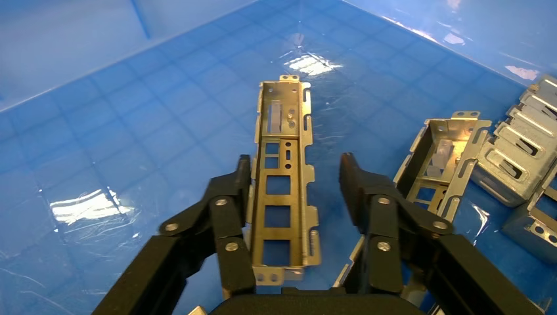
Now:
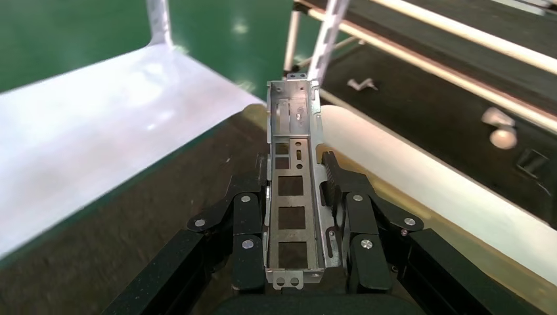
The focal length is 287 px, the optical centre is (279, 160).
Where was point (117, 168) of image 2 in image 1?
hidden
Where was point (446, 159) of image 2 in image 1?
out of view
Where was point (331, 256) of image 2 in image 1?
moved
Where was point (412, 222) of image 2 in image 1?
on the gripper
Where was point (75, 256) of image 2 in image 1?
out of view
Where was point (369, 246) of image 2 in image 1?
on the gripper
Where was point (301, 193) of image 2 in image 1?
moved
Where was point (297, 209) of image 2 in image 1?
moved
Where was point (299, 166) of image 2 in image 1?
moved
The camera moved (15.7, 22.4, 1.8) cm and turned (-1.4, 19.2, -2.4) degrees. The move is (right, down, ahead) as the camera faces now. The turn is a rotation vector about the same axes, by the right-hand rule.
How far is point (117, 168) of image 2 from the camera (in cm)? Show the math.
Same point in image 1: hidden, so can't triangulate
Depth ~ 48.1 cm
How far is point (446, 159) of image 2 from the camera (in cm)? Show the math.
Same point in image 1: out of view, so can't triangulate
Depth ~ 100.3 cm
